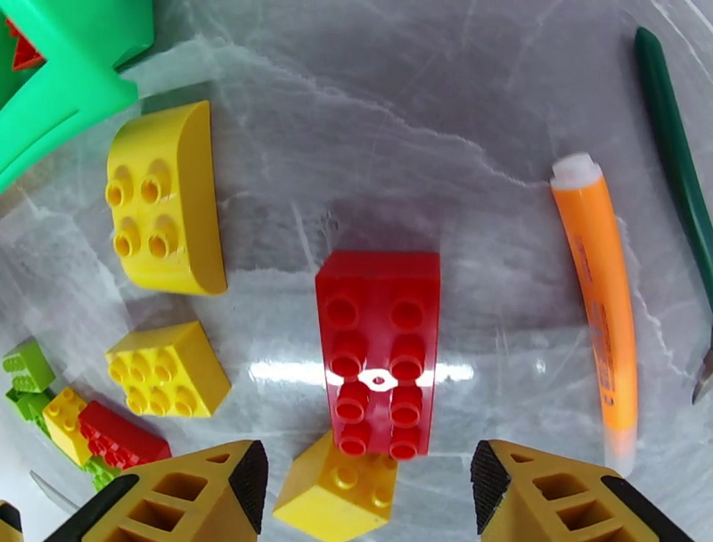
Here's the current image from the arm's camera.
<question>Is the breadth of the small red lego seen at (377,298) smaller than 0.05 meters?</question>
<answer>Yes</answer>
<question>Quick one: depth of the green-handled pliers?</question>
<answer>It's about 0.072 meters away.</answer>
